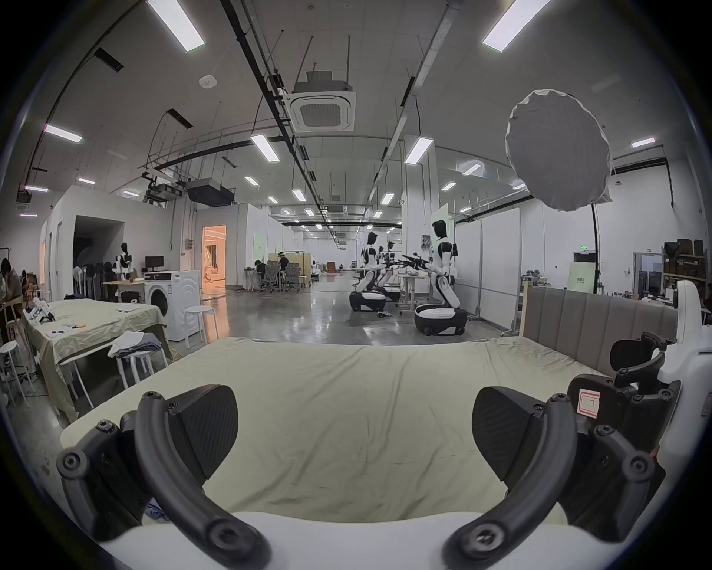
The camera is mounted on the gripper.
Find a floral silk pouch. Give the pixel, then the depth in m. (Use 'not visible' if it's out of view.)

not visible

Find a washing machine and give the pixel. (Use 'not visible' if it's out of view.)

(172,305)

